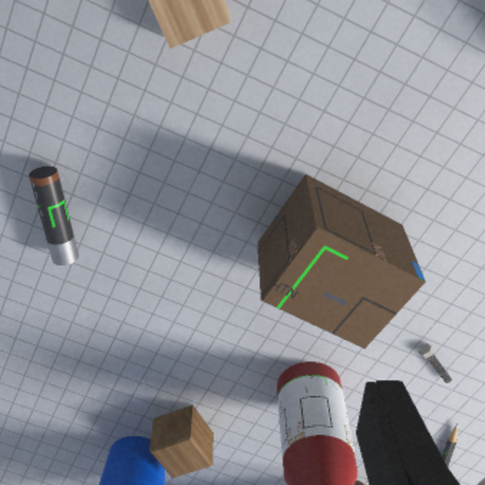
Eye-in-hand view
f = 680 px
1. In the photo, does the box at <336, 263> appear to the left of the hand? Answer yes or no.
No
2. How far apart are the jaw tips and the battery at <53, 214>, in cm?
Around 33.2 centimetres
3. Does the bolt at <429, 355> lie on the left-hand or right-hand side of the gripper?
Right
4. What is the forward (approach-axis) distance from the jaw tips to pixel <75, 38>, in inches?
Around 12.4 inches
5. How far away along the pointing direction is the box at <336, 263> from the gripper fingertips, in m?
Around 0.243 metres
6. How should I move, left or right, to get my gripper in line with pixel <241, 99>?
Right
